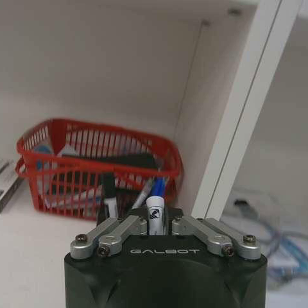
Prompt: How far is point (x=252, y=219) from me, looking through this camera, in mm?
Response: 451 millimeters

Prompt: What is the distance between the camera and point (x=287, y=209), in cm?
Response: 59.1 centimeters

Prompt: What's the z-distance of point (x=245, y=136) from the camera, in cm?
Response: 27.8 centimeters

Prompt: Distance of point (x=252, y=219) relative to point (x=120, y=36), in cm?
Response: 40.4 centimeters

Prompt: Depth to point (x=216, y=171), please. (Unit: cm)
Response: 29.4 centimeters

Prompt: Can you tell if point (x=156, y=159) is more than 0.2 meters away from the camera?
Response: Yep

